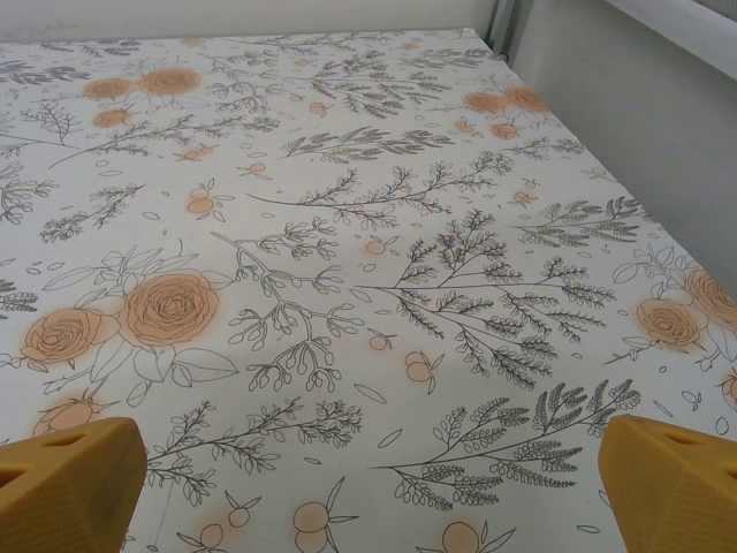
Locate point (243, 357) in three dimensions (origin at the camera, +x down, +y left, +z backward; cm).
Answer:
(3.3, 5.0, -18.0)

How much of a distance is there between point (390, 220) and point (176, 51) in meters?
0.24

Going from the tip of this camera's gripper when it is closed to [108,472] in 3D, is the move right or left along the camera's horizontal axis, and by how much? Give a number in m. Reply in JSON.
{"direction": "left", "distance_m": 0.049}

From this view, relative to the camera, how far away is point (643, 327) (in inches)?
8.05

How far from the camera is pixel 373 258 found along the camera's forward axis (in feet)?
0.72

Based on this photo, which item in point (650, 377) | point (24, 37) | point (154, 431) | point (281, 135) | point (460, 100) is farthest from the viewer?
point (24, 37)

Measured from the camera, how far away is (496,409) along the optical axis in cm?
17.3

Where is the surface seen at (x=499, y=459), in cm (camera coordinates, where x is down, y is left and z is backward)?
(6.5, -4.6, -16.1)

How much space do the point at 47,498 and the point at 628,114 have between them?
39.0 cm

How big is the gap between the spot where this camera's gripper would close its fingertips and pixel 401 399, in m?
0.08

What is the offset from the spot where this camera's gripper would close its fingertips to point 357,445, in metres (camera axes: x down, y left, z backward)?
(0.026, 0.005, -0.067)

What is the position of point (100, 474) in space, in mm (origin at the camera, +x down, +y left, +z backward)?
(36, 48, -81)

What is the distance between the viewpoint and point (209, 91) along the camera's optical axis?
0.31m

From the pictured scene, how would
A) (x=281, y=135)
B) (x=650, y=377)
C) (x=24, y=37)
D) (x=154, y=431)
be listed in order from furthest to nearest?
(x=24, y=37) → (x=281, y=135) → (x=650, y=377) → (x=154, y=431)

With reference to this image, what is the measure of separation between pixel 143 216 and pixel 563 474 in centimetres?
21.9

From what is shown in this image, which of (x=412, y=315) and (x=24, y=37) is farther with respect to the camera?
(x=24, y=37)

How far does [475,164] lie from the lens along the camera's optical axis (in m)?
0.28

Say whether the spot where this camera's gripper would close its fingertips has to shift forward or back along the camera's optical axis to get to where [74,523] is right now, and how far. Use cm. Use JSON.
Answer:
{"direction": "back", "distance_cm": 1.9}

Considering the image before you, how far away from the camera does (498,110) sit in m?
0.33

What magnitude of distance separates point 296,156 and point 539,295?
15.8cm

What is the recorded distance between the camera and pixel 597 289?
21.8 centimetres

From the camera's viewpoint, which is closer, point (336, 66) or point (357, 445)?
point (357, 445)

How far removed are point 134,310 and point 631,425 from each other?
183 mm

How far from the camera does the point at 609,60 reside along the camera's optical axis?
0.34 metres

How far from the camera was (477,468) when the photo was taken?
15.8cm

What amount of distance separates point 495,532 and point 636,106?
315mm
